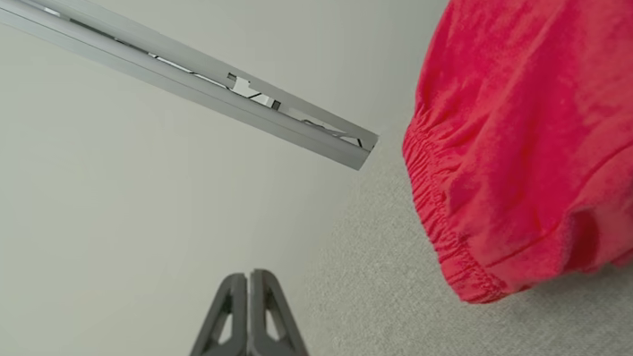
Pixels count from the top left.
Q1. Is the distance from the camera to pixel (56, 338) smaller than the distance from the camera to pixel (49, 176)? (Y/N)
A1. N

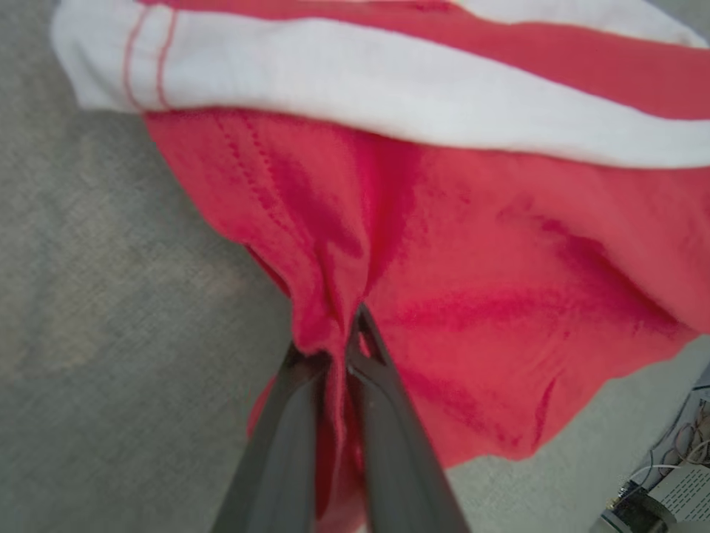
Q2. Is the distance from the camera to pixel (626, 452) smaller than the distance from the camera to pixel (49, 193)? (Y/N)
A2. N

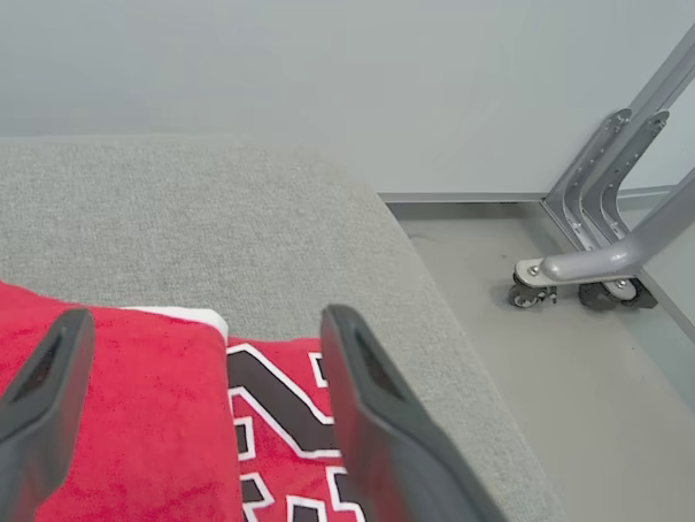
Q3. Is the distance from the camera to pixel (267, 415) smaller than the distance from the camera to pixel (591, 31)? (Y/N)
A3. Y

